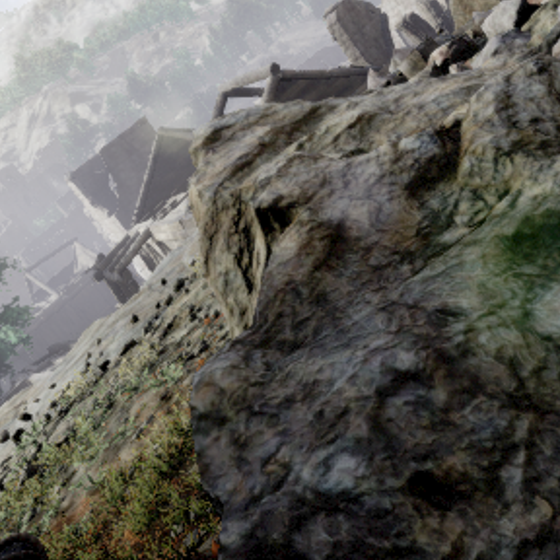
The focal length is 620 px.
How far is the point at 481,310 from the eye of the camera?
1799 millimetres

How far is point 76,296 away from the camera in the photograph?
164ft

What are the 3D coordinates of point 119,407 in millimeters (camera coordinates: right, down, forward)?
(-1312, 975, 5297)

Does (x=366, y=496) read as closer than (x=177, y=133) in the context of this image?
Yes

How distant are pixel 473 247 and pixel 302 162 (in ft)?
3.53

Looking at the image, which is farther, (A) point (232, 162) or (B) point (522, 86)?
(A) point (232, 162)

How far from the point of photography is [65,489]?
15.3ft

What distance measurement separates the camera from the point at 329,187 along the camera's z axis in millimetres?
2672

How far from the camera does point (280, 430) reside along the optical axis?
1.64 meters

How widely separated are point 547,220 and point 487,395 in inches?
29.8

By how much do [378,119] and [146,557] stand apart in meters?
2.52

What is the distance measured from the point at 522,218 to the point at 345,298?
2.09 ft

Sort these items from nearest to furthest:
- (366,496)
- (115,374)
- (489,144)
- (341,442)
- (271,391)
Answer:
(366,496) < (341,442) < (271,391) < (489,144) < (115,374)

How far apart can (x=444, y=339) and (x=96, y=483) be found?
3.23m

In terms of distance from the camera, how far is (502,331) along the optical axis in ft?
5.63

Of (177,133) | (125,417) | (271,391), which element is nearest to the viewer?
(271,391)

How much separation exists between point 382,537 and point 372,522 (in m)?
0.03

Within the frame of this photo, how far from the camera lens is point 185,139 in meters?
32.5

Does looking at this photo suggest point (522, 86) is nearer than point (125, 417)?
Yes

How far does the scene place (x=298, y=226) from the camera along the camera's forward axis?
2441 millimetres

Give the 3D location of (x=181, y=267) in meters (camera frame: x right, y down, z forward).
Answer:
(-1.37, -0.24, 8.70)

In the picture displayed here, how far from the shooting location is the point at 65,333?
49085 mm

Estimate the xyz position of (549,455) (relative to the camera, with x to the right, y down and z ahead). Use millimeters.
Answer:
(567, 352, 1452)
